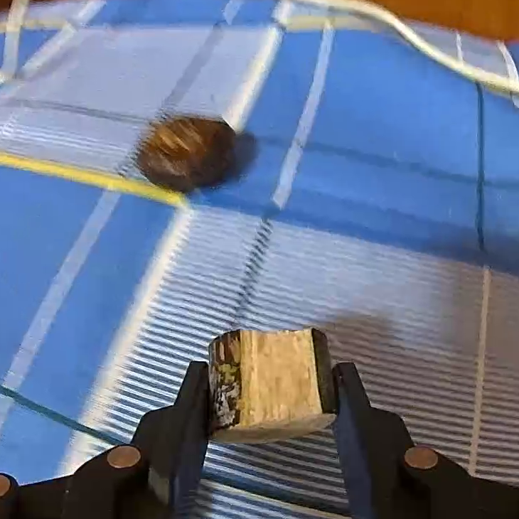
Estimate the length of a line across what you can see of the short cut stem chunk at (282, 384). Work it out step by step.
Actual size ~ 3.2 cm
Endpoints: (210, 387), (334, 383)
Size in pixels = sqrt((334 - 210)**2 + (387 - 383)**2) = 124 px
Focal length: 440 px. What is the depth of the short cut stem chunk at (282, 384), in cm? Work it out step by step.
Depth = focal length * actual size / size in pixels = 440 * 3.2 / 124 = 11.4 cm
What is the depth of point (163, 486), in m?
0.07
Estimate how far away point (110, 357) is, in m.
0.15
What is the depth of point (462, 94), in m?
0.21
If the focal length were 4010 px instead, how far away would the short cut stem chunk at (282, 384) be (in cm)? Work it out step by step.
Depth = focal length * actual size / size in pixels = 4010 * 3.2 / 124 = 103.5 cm
